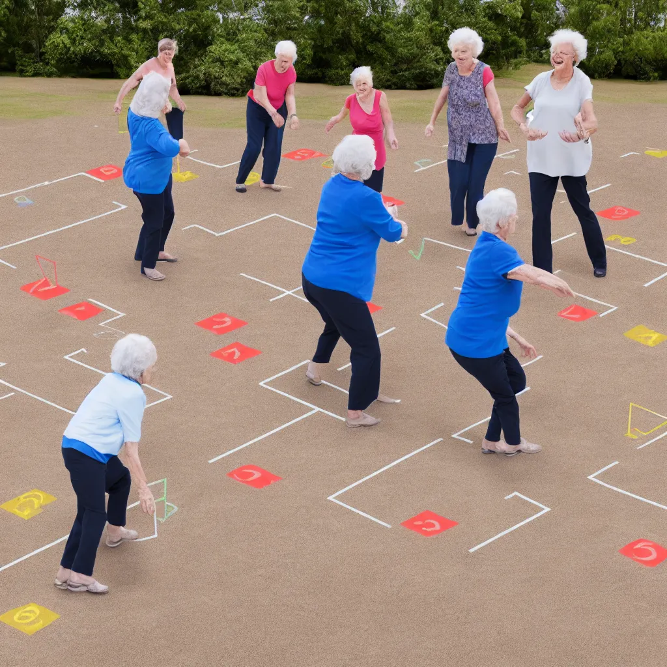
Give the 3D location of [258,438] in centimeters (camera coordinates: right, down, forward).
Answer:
(-46, 63, 1275)

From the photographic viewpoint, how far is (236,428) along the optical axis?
12909 mm

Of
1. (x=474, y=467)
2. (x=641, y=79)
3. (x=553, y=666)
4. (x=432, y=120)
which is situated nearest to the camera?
(x=553, y=666)

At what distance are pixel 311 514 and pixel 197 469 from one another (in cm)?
99

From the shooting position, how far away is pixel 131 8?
25.5m

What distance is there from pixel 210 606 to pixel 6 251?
24.1 ft

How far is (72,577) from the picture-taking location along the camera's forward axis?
405 inches

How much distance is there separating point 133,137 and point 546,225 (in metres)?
3.23

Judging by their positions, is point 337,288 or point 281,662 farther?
point 337,288

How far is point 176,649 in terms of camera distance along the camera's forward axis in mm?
9706

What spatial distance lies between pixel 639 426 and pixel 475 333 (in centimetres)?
168

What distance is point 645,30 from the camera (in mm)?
25534

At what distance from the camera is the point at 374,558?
10.9m

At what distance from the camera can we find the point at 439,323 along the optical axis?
15220 mm

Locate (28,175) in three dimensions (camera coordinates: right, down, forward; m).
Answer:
(-2.84, -1.48, 19.63)

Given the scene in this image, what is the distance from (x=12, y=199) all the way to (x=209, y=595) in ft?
29.5

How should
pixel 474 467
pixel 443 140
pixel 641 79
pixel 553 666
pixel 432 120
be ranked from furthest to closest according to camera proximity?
pixel 641 79 → pixel 443 140 → pixel 432 120 → pixel 474 467 → pixel 553 666

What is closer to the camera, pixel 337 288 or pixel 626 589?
pixel 626 589

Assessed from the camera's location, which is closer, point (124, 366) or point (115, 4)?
point (124, 366)

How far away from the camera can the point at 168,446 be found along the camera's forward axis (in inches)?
495

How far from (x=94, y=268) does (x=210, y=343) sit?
86.9 inches

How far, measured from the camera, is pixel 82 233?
57.8 ft

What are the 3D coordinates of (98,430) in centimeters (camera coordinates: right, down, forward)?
(-111, 46, 989)
